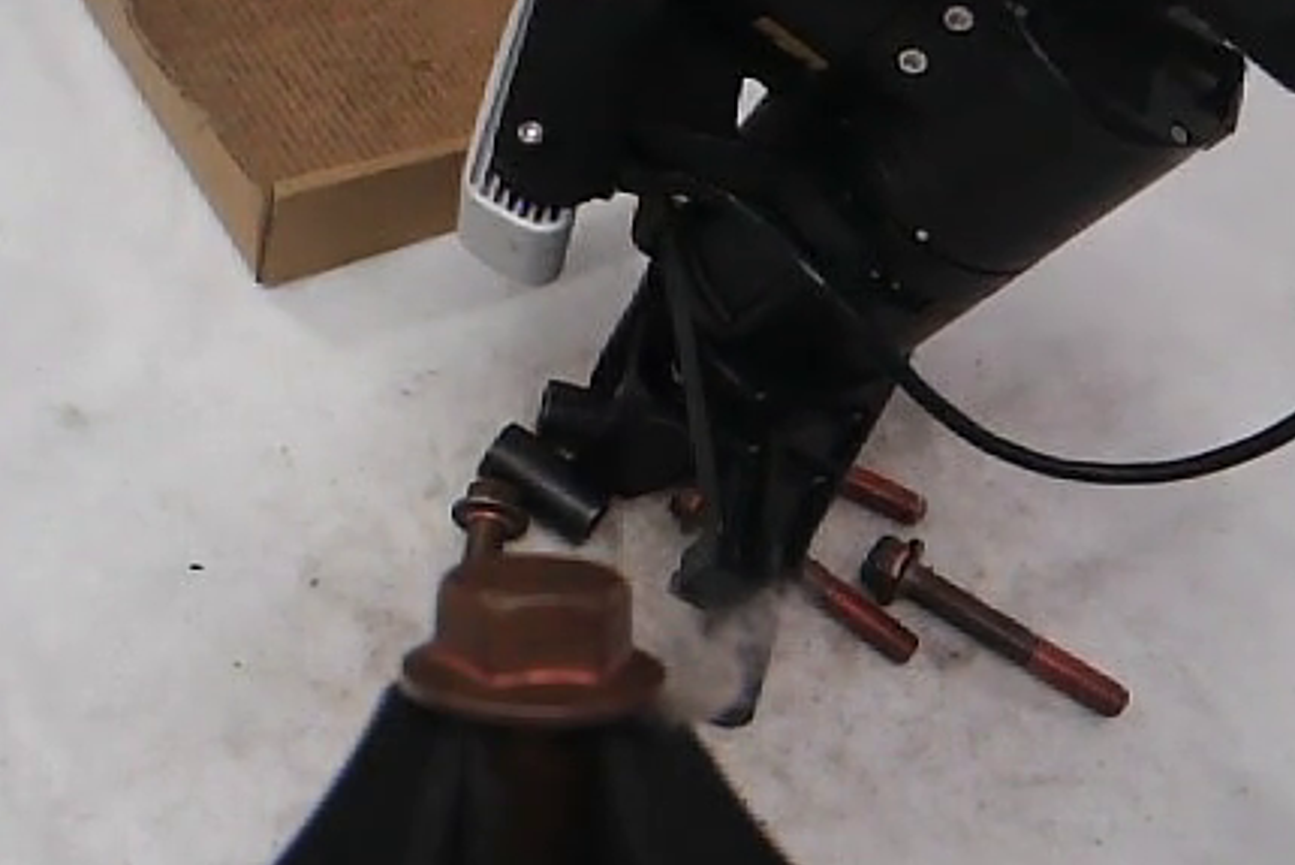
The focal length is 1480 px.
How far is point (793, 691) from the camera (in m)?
0.381
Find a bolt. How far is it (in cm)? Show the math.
Position in the image: (892, 571)
Opposite edges: (869, 557), (1124, 687)
Span in pixels = √((1124 − 869)² + (687 − 557)²) = 286 px
Physical span ≈ 7.4 cm
Distance from the camera = focal length × physical span ÷ span in pixels = 1480 × 7.4 ÷ 286 = 38.3 cm
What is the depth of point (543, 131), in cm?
28.9
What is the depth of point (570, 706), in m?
0.107
